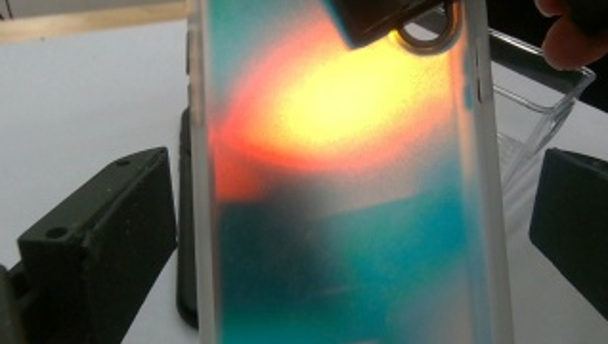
The surface at (180, 264) vs the case @ (345, 171), which is nearer the lens?
the case @ (345, 171)

Could you estimate how far the surface at (64, 62) is from the camera? Report lengths in centimeters.
32.8 centimeters

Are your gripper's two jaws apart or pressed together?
Apart

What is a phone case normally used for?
It protects a phone from scratches and knocks.

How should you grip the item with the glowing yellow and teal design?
Gently, by its side edges

